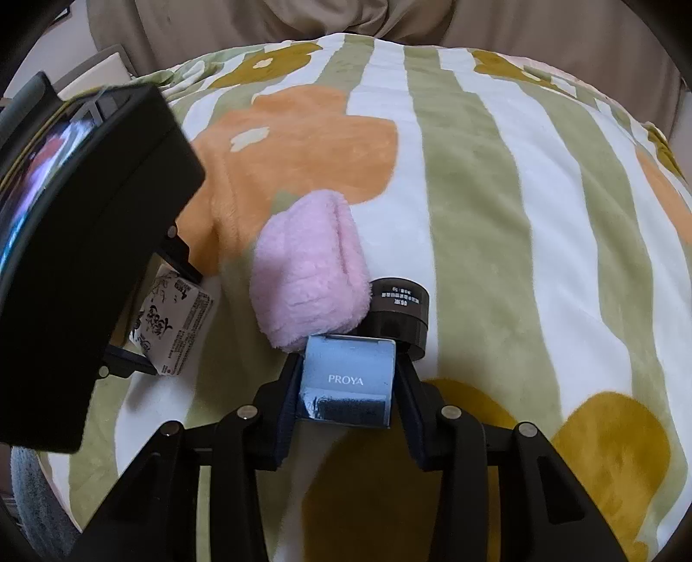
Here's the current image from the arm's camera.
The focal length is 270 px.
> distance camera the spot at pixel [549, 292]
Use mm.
131 millimetres
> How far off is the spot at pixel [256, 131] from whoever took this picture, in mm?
215 millimetres
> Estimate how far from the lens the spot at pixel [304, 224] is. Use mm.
119 millimetres
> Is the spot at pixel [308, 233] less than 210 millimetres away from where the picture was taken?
yes
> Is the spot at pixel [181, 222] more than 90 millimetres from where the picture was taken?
yes
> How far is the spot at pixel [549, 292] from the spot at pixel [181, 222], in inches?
10.7 inches
